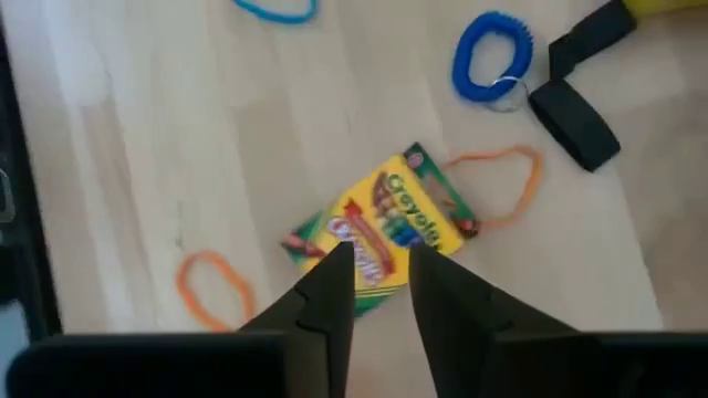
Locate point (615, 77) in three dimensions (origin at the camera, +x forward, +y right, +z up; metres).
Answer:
(0.218, 0.161, 0.073)

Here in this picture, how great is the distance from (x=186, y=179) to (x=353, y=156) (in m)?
0.13

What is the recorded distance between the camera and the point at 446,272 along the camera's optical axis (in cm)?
8.3

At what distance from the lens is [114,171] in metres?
0.28

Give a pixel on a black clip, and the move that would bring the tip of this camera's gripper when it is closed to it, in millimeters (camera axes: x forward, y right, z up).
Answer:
(573, 119), offset (103, 121, 64)

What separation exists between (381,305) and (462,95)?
14.9 centimetres

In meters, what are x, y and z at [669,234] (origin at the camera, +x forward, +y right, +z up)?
(0.210, 0.188, -0.023)

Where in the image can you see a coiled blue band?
[493, 55]

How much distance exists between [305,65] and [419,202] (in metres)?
0.13

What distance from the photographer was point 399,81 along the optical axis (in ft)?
0.79

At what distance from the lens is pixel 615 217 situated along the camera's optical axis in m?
0.22

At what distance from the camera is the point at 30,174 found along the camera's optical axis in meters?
0.30

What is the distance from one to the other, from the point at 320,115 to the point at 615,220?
0.653 feet

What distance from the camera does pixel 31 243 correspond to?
0.29 meters

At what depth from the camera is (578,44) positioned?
213mm

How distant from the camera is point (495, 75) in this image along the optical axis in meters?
0.23

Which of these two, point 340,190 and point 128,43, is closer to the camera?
point 340,190

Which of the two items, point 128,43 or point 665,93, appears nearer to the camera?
point 665,93

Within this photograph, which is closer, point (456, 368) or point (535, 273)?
point (456, 368)
